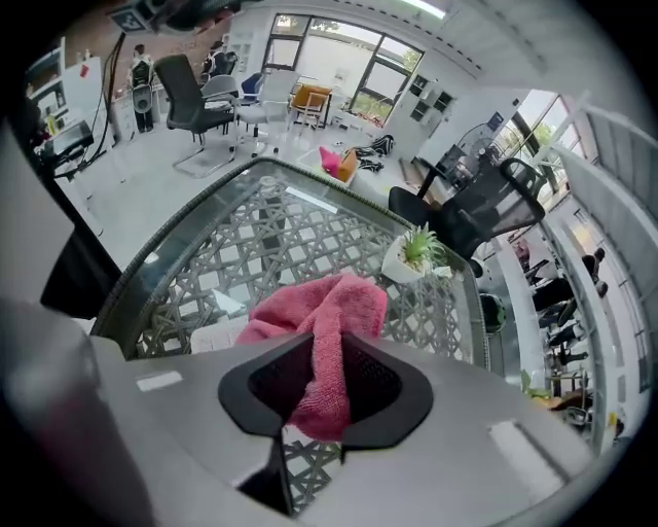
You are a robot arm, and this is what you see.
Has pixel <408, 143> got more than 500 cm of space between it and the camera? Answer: no
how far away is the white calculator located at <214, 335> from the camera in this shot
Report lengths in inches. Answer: Roughly 4.3 in.
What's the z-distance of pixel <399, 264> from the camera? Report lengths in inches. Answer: Depth: 7.6 in.
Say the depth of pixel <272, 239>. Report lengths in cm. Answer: It's 21.1 cm away.
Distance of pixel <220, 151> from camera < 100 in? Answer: yes
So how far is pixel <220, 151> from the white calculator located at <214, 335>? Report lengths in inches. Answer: 79.2 in
